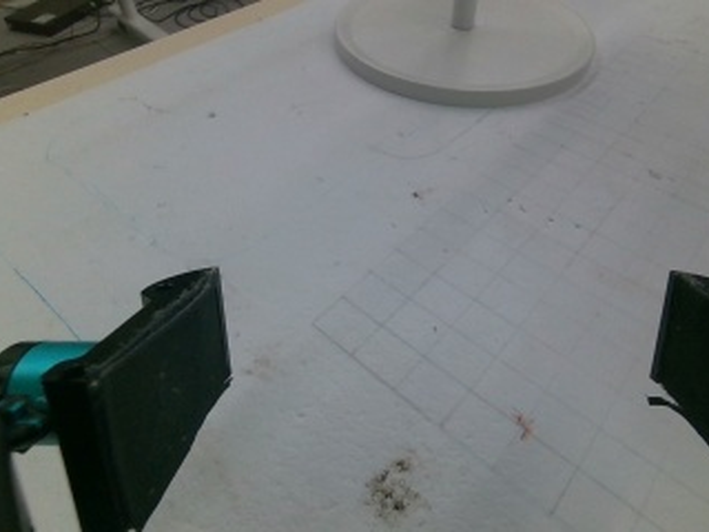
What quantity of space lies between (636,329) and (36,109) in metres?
0.389

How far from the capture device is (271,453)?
0.579 ft

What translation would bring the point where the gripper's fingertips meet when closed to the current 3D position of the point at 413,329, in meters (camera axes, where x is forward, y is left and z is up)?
(0.098, -0.007, -0.020)

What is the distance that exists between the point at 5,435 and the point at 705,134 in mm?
391

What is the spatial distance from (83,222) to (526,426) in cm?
23.9

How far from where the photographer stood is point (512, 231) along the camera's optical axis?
0.250 metres

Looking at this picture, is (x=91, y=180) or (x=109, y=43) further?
(x=109, y=43)

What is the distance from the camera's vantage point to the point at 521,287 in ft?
0.736

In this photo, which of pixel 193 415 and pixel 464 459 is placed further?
pixel 464 459

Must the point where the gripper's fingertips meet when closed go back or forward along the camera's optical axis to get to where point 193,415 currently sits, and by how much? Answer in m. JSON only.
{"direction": "back", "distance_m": 0.031}

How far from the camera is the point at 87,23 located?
1944 millimetres

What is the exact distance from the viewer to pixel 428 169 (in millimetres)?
287

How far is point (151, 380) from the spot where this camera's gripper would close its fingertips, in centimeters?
6.4

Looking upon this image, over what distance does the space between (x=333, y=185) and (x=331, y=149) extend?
0.035 m

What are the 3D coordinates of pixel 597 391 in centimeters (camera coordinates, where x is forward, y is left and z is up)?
(18.7, -9.9, -5.1)

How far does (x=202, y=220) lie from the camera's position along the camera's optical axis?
0.262 meters

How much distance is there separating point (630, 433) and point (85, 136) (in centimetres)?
34.2

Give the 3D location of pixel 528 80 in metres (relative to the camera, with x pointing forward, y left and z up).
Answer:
(0.336, -0.125, 0.133)

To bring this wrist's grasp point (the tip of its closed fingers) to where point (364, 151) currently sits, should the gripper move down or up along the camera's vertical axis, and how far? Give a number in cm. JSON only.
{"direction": "up", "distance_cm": 7.8}

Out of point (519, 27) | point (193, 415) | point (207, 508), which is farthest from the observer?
point (519, 27)

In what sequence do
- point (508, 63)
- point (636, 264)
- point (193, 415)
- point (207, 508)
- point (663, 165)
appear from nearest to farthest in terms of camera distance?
point (193, 415) → point (207, 508) → point (636, 264) → point (663, 165) → point (508, 63)

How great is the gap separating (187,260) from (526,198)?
18.5cm

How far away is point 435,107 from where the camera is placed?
1.096 feet

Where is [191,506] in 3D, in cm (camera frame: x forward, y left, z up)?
(16.6, 5.4, -8.1)

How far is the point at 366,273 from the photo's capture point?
233 millimetres

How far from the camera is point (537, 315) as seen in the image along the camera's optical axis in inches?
8.39

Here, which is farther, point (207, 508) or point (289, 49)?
point (289, 49)
